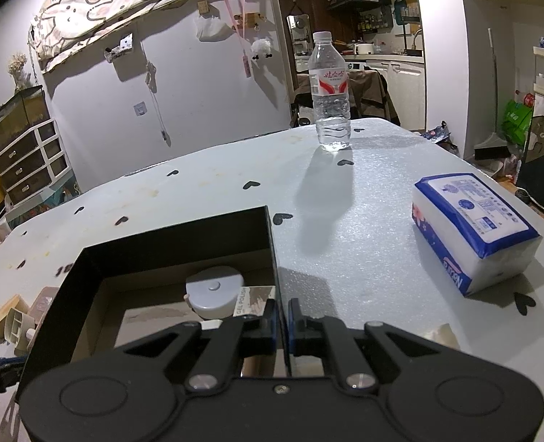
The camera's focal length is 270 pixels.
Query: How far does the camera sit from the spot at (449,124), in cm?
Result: around 134.4 centimetres
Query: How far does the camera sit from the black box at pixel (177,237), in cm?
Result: around 22.3 centimetres
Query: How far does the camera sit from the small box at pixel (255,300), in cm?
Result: around 19.1 centimetres
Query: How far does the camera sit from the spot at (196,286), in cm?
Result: around 22.1 centimetres
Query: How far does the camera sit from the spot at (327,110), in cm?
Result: around 43.2 centimetres
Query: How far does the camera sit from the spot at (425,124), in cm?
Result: around 159.2 centimetres
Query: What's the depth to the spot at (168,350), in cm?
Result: around 6.5 centimetres
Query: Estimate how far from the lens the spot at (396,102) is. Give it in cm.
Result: around 185.1 centimetres
